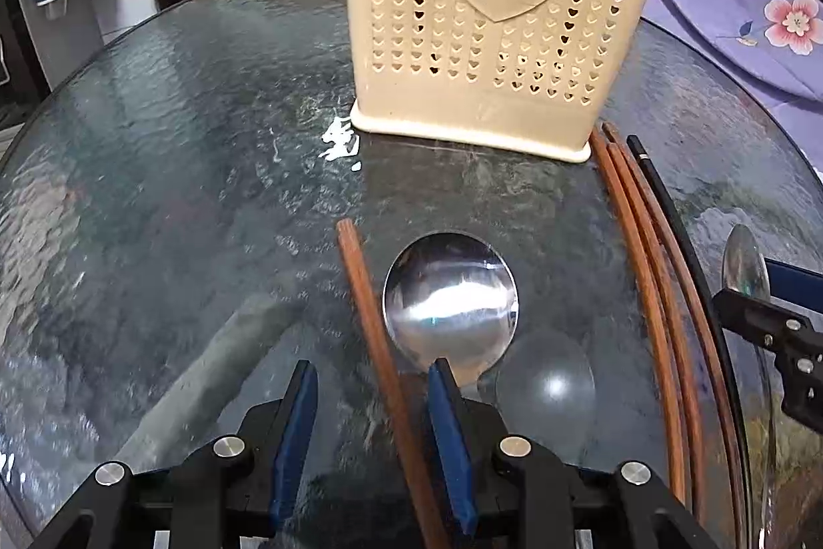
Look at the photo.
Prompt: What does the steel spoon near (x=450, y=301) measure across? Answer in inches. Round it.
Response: About 2 in across.

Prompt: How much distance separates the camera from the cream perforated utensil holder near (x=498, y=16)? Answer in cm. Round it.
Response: 14 cm, roughly.

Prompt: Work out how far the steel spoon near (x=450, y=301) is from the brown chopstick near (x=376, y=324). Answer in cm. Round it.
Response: It's about 3 cm.

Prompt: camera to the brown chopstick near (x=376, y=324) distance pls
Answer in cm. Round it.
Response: Maybe 14 cm.

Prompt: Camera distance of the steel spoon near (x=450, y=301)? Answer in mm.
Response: 124 mm or so.

